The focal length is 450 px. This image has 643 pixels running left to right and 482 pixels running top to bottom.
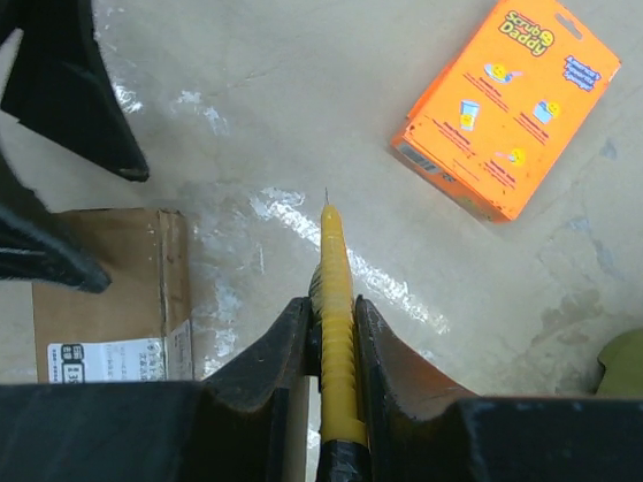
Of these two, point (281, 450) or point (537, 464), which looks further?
point (281, 450)

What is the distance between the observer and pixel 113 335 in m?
0.26

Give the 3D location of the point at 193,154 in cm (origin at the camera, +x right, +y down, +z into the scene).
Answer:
(-9.4, -6.4, 33.9)

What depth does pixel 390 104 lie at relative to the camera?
14.07 inches

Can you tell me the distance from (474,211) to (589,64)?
136mm

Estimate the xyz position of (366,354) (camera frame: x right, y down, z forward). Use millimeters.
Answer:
(10, 25, 97)

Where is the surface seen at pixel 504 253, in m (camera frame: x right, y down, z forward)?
(0.151, 0.010, 0.367)

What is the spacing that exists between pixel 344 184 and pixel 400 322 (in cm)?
11.7

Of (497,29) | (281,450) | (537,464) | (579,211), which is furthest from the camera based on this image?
(579,211)

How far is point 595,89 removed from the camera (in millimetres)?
333

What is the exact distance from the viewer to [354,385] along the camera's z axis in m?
0.11

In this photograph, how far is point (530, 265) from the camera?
369mm

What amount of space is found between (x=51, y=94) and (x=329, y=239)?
0.562 feet

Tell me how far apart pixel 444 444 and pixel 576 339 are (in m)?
0.40

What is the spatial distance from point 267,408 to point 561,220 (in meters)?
0.38

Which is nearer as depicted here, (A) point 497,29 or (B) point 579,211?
(A) point 497,29

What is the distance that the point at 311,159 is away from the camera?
1.147ft

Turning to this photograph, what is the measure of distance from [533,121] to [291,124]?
0.18 metres

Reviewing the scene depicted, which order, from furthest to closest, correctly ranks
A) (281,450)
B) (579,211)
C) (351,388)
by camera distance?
1. (579,211)
2. (351,388)
3. (281,450)

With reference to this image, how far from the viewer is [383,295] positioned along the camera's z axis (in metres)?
0.35

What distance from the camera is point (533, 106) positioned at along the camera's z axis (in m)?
0.33

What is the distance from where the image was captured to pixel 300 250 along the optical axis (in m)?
0.35

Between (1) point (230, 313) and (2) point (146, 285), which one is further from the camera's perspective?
(1) point (230, 313)
